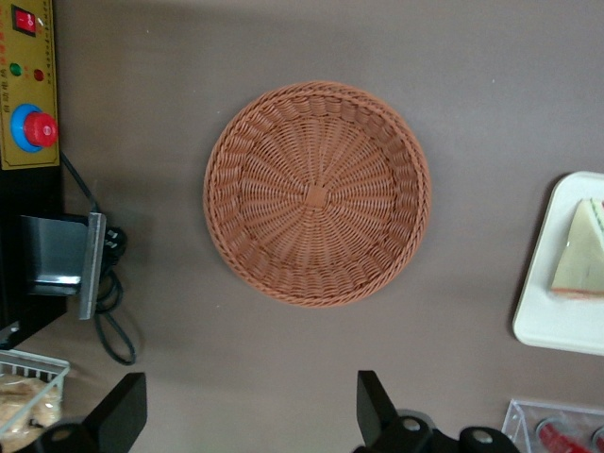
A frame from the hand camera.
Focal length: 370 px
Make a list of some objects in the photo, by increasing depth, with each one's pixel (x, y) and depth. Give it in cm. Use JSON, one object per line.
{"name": "yellow black control machine", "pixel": [47, 255], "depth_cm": 48.0}
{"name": "round wicker basket", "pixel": [316, 193], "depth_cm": 51.2}
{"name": "cake slice", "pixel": [579, 272], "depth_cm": 52.2}
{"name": "white square plate", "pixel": [542, 318], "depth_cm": 55.4}
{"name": "packaged bread", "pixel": [47, 411], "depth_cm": 58.4}
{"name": "white plastic basket", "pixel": [51, 371], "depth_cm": 58.8}
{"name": "clear plastic container", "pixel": [522, 420], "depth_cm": 59.2}

